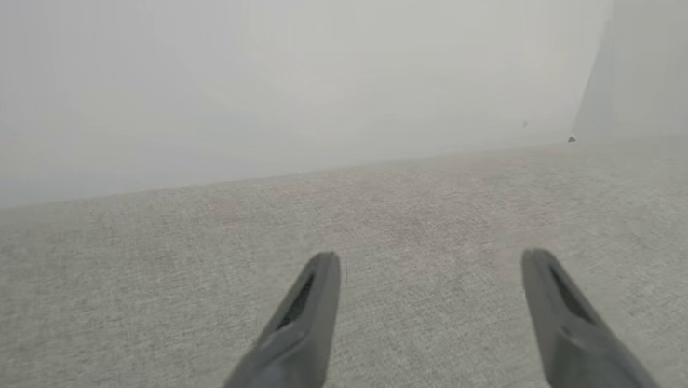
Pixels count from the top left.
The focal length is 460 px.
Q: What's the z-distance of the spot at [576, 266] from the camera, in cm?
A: roughly 22.0 centimetres
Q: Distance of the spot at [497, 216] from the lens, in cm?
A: roughly 26.7 centimetres
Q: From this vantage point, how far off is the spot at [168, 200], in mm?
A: roughly 282 millimetres
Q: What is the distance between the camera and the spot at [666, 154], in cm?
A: roughly 39.1 centimetres
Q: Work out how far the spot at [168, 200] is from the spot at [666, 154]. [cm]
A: roughly 42.1 centimetres
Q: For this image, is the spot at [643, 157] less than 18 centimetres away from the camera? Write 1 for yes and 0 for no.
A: 0
